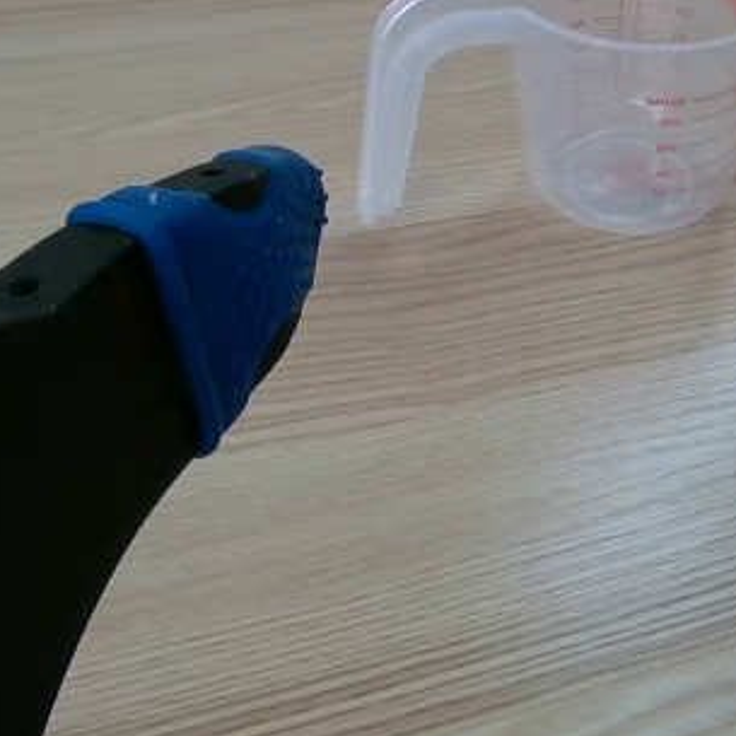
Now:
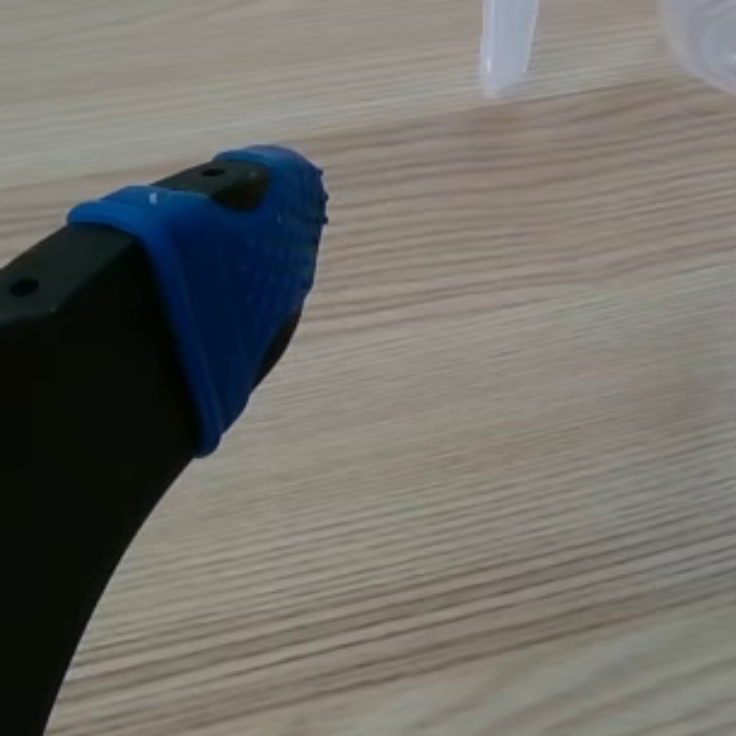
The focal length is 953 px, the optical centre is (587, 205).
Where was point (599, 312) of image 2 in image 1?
[455, 431]
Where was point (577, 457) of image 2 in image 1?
[427, 568]
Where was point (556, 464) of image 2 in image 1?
[407, 575]
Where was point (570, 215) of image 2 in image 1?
[434, 339]
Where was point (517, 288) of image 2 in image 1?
[382, 408]
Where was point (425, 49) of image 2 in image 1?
hidden
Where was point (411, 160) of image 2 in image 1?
hidden
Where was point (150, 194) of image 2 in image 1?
on the gripper
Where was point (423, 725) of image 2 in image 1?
out of view
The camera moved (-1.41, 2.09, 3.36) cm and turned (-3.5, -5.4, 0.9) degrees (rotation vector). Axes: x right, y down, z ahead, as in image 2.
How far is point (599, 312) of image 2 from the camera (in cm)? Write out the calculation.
In image 1: (455, 431)
Lens distortion: small
Without the rotation = (455, 431) rotated by (3.5, 5.4, -0.9) degrees = (550, 370)
Parallax in y = 370 − 312 = 58 px
Pixels from centre = 370 − 205 = 165 px
Depth = (focal length × move down − pixels from centre × move ahead) / parallax = (953 × 2.09 − 165 × 3.36) / 58 = (1991.77 − 554.4) / 58 = 1437.37 / 58 = 24.8 cm
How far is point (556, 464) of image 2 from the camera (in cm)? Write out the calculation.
In image 1: (407, 575)
Lens distortion: small
Without the rotation = (407, 575) rotated by (3.5, 5.4, -0.9) degrees = (507, 507)
Parallax in x = 507 − 556 = -49 px
Pixels from centre = 507 − 587 = -80 px
Depth = (focal length × move right − pixels from centre × move ahead) / parallax = (953 × (-1.41) − (-80) × 3.36) / (-49) = (-1343.73 − (-268.8)) / (-49) = -1074.93 / (-49) = 21.9 cm
